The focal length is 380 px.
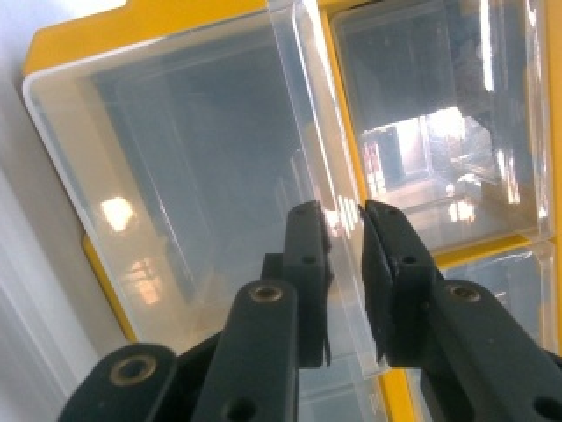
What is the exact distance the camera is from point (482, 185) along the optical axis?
174 mm

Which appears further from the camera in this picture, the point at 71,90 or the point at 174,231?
the point at 174,231

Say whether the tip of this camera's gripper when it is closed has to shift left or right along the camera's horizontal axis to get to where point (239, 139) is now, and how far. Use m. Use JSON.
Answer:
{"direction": "left", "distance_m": 0.034}

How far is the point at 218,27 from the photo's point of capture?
0.118 meters

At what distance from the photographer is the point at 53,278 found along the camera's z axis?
139mm

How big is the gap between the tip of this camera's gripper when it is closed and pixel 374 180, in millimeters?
67

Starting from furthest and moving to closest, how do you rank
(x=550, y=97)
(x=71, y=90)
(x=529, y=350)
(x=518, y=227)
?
1. (x=518, y=227)
2. (x=550, y=97)
3. (x=71, y=90)
4. (x=529, y=350)

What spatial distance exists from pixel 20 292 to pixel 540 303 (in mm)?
226

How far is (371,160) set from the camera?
16.9cm

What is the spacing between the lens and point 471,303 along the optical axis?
66 mm

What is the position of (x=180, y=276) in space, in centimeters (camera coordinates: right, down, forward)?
(-4.4, 2.9, 17.1)

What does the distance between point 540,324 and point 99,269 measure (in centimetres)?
21.5

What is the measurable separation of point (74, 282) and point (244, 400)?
0.412 feet

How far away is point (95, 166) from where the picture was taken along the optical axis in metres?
0.138

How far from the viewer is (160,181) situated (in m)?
0.161

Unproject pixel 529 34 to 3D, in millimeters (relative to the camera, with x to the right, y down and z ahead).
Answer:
(103, -73, 149)

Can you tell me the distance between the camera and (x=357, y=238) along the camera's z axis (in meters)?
0.113

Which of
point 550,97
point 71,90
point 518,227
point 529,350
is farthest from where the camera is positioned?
point 518,227

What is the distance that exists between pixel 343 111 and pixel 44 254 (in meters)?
0.123

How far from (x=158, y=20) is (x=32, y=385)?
11.5 centimetres

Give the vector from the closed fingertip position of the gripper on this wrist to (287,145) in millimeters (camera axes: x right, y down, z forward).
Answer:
(-15, -35, 46)

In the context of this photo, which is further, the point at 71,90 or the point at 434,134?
the point at 434,134

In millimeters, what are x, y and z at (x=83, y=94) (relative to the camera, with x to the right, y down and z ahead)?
(-65, -39, 131)

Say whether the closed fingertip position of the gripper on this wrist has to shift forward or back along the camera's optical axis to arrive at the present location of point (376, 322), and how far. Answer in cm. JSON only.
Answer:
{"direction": "back", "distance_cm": 2.2}

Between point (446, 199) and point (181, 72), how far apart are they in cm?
12.8

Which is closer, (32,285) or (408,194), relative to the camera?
(32,285)

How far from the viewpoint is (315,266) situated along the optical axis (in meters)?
0.076
